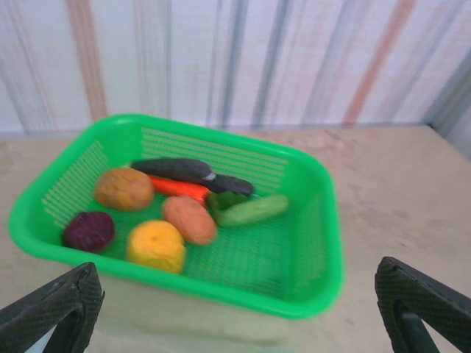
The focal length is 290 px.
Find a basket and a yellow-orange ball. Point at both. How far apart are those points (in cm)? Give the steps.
Basket: pixel (320, 243), depth ≈ 36.3 cm
Yellow-orange ball: pixel (154, 245), depth ≈ 33.4 cm
Offset in the image plane ≈ 20.2 cm
Depth offset = 36.3 − 33.4 = 2.9 cm
Total distance = √(offset in the image plane² + depth offset²) = √(20.2² + 2.9²) = 20.4 cm
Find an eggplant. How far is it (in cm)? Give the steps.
Pixel: (176, 169)
Edges: (144, 159), (254, 189)
Apparent span = √((254 − 144)² + (189 − 159)²) = 114 px
Physical span ≈ 18.4 cm
Distance = focal length × physical span / apparent span = 290 × 18.4 / 114 = 46.8 cm
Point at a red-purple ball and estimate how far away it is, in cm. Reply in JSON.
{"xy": [87, 230], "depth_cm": 35.4}
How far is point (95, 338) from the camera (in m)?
0.317
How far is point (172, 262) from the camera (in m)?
0.338
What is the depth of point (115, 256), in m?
0.386
